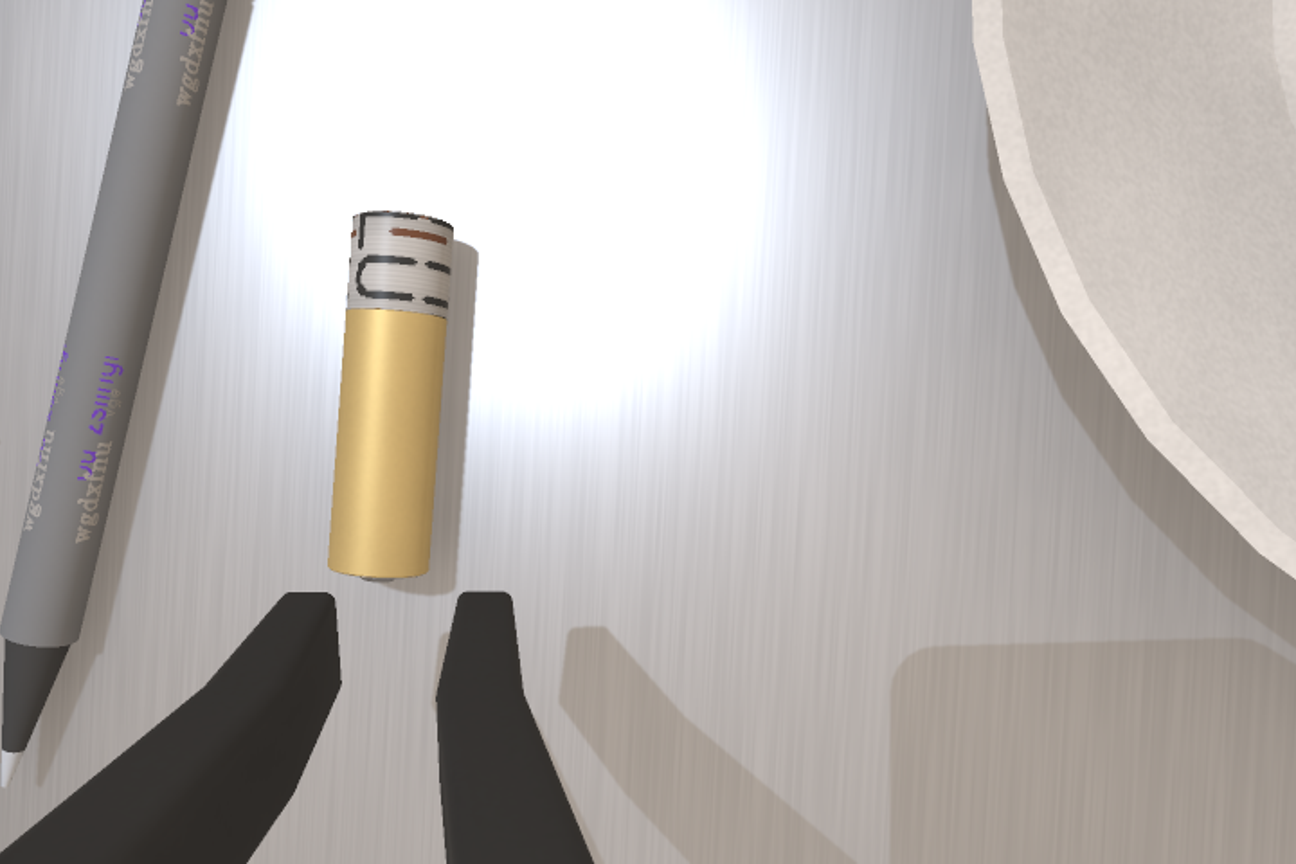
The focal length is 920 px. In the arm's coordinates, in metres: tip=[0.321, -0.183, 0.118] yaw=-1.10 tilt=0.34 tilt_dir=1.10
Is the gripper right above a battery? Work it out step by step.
Battery: pixel (389, 395)
Where the gripper would land: (469, 601)
Offset right in the image ≈ -0.007 m
Offset up in the image ≈ 0.030 m
Image right, in the arm's axes = (cos(yaw), sin(yaw)) = (cos(-1.10), sin(-1.10)) = (0.454, -0.891)
Image up, in the arm's axes = (-sin(yaw), cos(yaw)) = (0.891, 0.454)
Move = offset right * image right + offset up * image up = -0.007 * (0.454, -0.891) + 0.030 * (0.891, 0.454) = (0.024, 0.020) m
Target = tip + move = (0.321, -0.183) + (0.024, 0.020) = (0.345, -0.163) m
Length of the move = sqrt(0.024^2 + 0.020^2) = 0.031 m
Lined up (within 0.02 m)? 0.031 >= 0.02, so no
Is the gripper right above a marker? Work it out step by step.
Marker: pixel (103, 353)
Where the gripper would land: (469, 601)
Offset right in the image ≈ -0.054 m
Offset up in the image ≈ 0.037 m
Image right, in the arm's axes = (cos(yaw), sin(yaw)) = (cos(-1.10), sin(-1.10)) = (0.454, -0.891)
Image up, in the arm's axes = (-sin(yaw), cos(yaw)) = (0.891, 0.454)
Move = offset right * image right + offset up * image up = -0.054 * (0.454, -0.891) + 0.037 * (0.891, 0.454) = (0.008, 0.065) m
Target = tip + move = (0.321, -0.183) + (0.008, 0.065) = (0.329, -0.118) m
Length of the move = sqrt(0.008^2 + 0.065^2) = 0.065 m
Lined up (within 0.02 m)? 0.065 >= 0.02, so no
